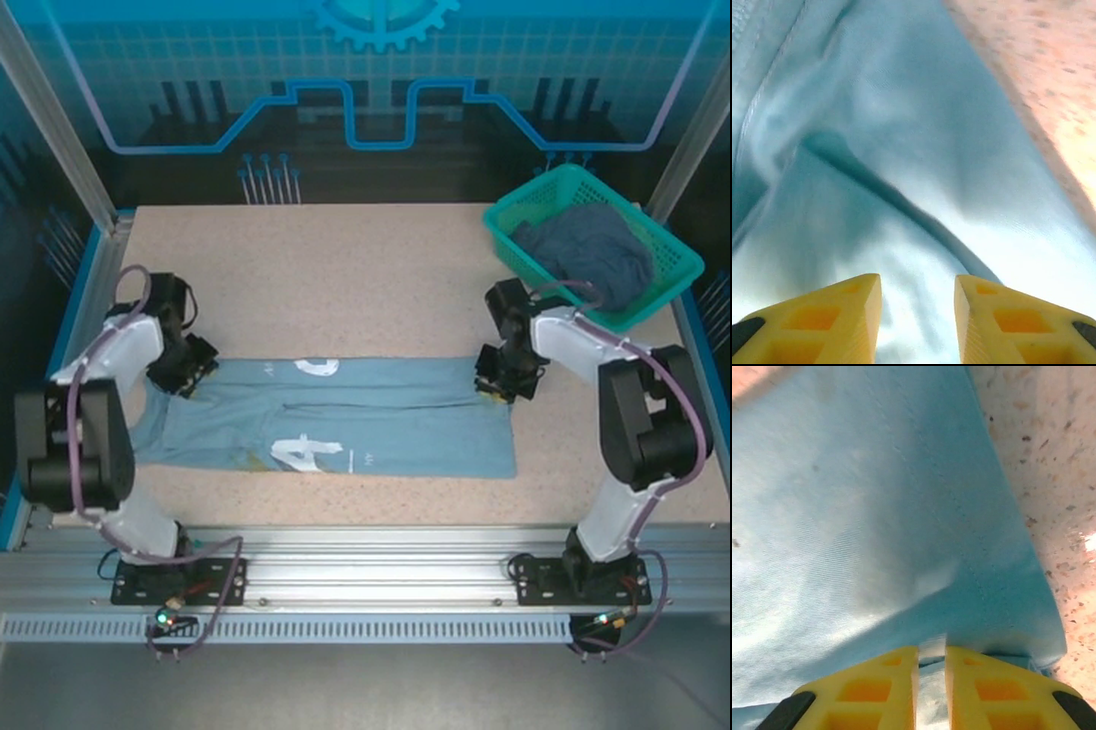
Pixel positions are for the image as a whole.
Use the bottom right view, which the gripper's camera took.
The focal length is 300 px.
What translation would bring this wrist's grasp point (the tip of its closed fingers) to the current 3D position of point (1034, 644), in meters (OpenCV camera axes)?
(0.035, -0.003, 0.005)

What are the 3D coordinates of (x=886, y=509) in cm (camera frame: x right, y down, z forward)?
(-0.8, -1.2, 9.0)

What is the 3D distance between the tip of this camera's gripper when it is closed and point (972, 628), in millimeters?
17

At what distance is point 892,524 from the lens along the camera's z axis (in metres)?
0.091

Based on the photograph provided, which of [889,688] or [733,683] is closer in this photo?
[889,688]

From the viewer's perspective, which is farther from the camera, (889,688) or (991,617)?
(991,617)

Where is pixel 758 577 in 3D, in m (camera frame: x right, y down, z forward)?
(-0.058, 0.011, 0.112)

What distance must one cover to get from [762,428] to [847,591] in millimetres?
58

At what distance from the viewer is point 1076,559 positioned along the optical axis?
0.091 meters

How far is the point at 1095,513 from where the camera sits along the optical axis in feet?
0.275

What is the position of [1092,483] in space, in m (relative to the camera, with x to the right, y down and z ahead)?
(0.050, -0.018, 0.081)

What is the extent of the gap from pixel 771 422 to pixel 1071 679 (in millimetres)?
138

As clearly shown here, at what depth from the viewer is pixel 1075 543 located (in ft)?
0.291

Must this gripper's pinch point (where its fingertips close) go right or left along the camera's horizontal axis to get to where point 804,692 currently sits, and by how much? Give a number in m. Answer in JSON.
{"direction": "left", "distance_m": 0.029}

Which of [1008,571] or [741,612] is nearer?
[1008,571]

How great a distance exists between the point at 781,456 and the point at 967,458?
0.185 ft

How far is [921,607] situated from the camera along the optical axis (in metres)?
0.099

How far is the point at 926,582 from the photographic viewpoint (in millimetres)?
94

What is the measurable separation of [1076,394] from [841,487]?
6.9 cm

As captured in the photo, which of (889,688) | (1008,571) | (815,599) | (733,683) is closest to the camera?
(889,688)

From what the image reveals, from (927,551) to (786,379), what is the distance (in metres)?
0.063

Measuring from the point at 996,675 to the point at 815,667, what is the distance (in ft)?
0.271

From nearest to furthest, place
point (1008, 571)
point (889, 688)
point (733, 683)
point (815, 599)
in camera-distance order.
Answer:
point (889, 688), point (1008, 571), point (815, 599), point (733, 683)

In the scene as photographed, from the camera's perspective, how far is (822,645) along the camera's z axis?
4.60 inches

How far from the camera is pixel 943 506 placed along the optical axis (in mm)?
85

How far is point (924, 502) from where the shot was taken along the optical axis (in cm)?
8.6

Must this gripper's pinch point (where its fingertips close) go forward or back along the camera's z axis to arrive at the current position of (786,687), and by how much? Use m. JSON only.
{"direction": "forward", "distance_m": 0.040}
